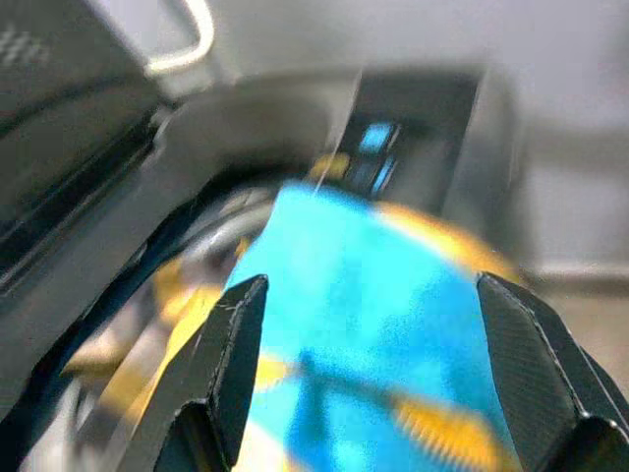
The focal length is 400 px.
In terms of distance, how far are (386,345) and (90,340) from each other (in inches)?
15.31

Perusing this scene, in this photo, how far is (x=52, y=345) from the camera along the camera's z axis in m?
0.394

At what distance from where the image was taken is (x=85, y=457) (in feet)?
1.077

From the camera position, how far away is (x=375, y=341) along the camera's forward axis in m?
0.151

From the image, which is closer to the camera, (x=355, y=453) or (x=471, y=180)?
(x=355, y=453)

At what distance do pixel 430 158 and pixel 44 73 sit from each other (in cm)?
40.5

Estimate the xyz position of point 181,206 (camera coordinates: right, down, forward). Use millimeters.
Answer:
(-172, -32, 495)

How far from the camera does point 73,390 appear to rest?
1.303ft

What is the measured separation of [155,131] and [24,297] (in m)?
0.228

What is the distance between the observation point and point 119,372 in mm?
359

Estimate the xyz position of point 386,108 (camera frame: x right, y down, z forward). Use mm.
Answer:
(52, -94, 301)

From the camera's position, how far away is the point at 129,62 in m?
0.469

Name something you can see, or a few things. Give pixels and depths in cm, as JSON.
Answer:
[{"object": "blue cloth", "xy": [372, 324], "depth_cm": 15.6}]

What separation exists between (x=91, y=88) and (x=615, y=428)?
0.521 meters

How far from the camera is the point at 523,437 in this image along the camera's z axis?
83mm

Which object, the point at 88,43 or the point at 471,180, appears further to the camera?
the point at 88,43

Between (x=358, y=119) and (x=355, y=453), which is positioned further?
(x=358, y=119)

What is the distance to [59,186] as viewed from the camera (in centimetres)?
41.3
